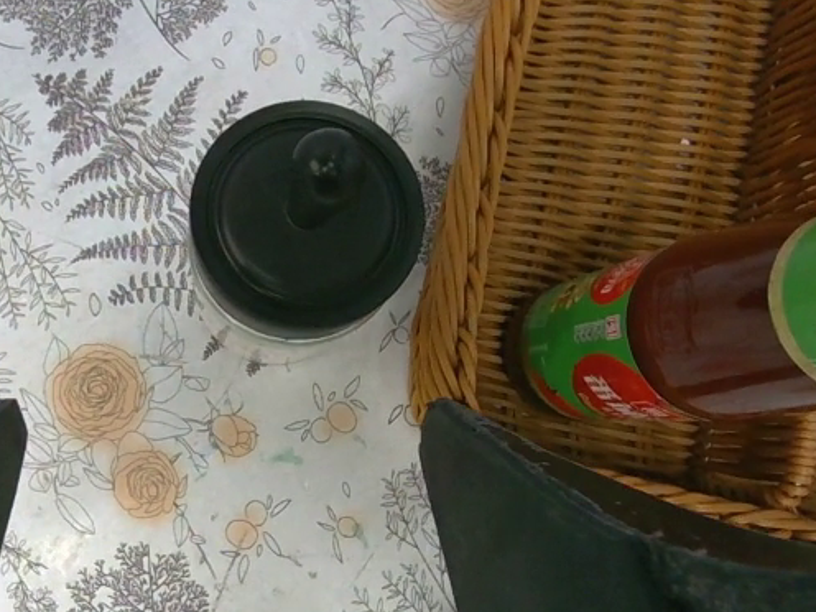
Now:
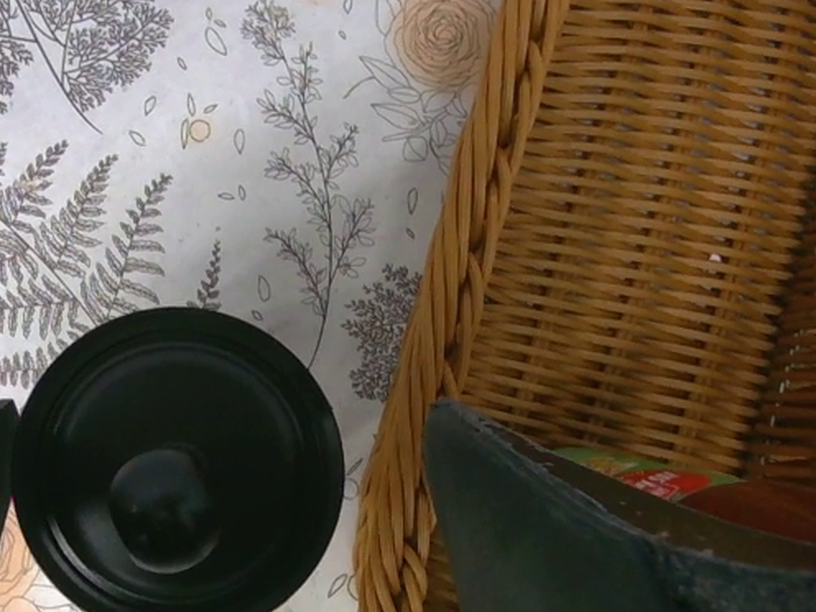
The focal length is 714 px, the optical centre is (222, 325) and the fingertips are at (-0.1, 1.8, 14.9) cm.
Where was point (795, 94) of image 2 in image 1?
[739, 16]
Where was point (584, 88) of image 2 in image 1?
[572, 14]
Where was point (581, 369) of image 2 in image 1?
[584, 231]
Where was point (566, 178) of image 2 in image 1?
[562, 82]
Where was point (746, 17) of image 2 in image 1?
out of view
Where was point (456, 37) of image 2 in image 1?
out of view
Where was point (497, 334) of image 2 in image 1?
[514, 204]
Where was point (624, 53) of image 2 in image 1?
out of view
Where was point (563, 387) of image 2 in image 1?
[570, 245]
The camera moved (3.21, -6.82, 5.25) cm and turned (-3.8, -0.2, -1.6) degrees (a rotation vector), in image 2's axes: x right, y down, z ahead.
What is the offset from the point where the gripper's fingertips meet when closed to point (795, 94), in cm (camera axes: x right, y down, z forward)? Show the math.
Match in image 1: (739, 16)
Lens distortion: small
With the camera's turn undone = (739, 16) rotated by (3.8, 0.2, 1.6) degrees = (768, -28)
Disparity in y = -28 - 94 = -122 px
Pixels from centre = -28 - 325 = -353 px
Depth = (focal length * move down - pixels from centre * move ahead) / disparity = (714 * (-6.82) - (-353) * 5.25) / (-122) = (-4869.48 - (-1853.25)) / (-122) = -3016.23 / (-122) = 24.7 cm
Right of the camera ≈ 20.1 cm
Down from the camera ≈ -8.1 cm
Offset = (right, down, depth) - fingertips = (20.1, -8.1, 24.7) - (-0.1, 1.8, 14.9) = (20.2, -9.9, 9.8) cm
Between the fingers? no
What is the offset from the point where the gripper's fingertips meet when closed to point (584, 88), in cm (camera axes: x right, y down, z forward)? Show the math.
Match in image 1: (572, 14)
Lens distortion: small
With the camera's turn undone = (572, 14) rotated by (3.8, 0.2, 1.6) degrees = (596, -34)
Disparity in y = -34 - 88 = -122 px
Pixels from centre = -34 - 325 = -359 px
Depth = (focal length * move down - pixels from centre * move ahead) / disparity = (714 * (-6.82) - (-359) * 5.25) / (-122) = (-4869.48 - (-1884.75)) / (-122) = -2984.73 / (-122) = 24.5 cm
Right of the camera ≈ 12.6 cm
Down from the camera ≈ -8.2 cm
Offset = (right, down, depth) - fingertips = (12.6, -8.2, 24.5) - (-0.1, 1.8, 14.9) = (12.7, -10.0, 9.6) cm
Between the fingers? no
